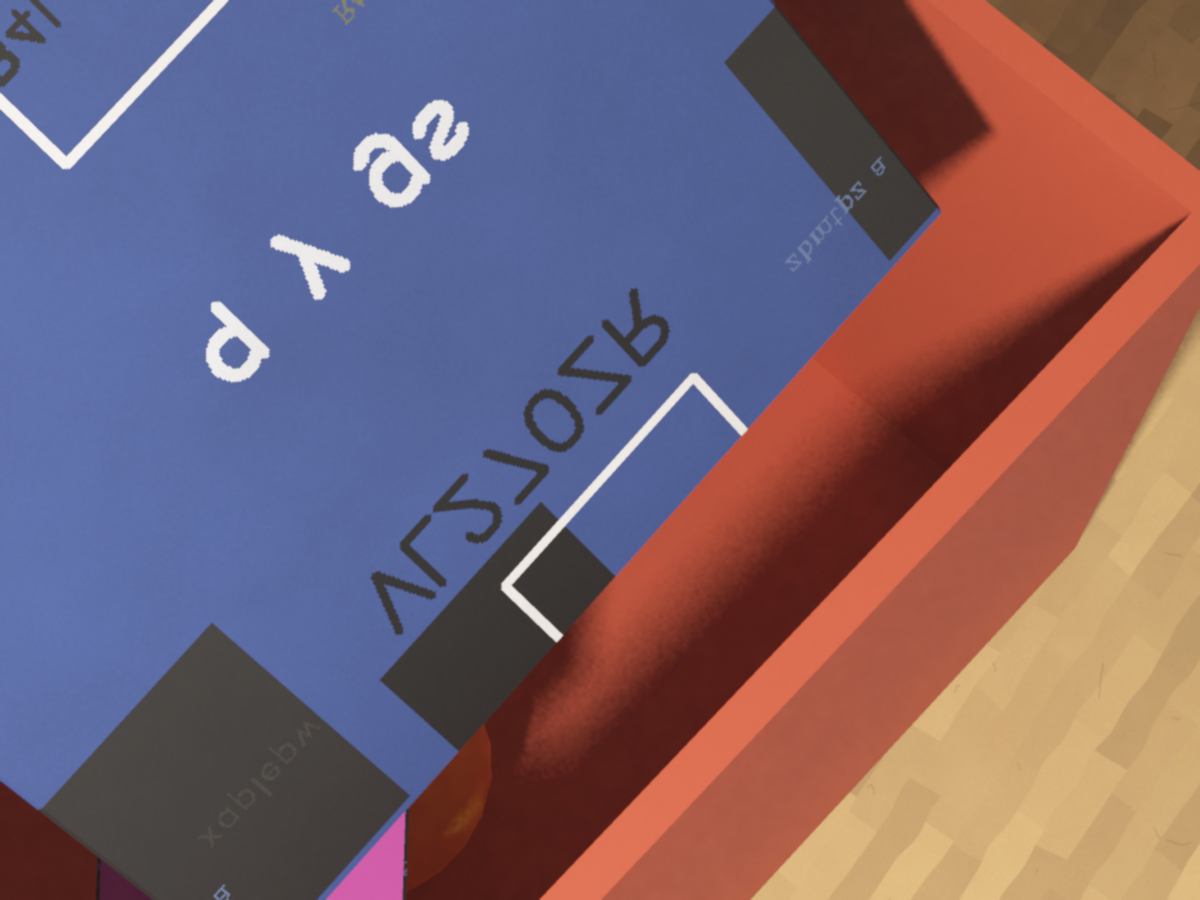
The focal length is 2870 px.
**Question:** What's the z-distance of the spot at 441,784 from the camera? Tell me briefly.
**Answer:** The depth is 0.704 metres.

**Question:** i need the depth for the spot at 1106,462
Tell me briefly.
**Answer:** I'd say 0.703 metres.

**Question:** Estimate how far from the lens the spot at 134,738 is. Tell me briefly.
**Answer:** 0.530 metres.

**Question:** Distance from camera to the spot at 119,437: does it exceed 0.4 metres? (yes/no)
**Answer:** yes

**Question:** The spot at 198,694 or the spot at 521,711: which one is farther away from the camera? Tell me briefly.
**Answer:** It would be the spot at 521,711.

